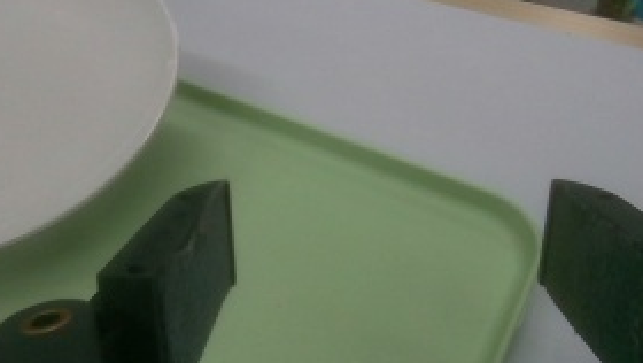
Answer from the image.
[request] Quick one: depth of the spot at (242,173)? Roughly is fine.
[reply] Its depth is about 28 centimeters.
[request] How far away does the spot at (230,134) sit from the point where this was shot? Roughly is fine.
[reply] It's 31 centimeters away.
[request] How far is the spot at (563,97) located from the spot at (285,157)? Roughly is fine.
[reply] Roughly 19 centimeters in a straight line.
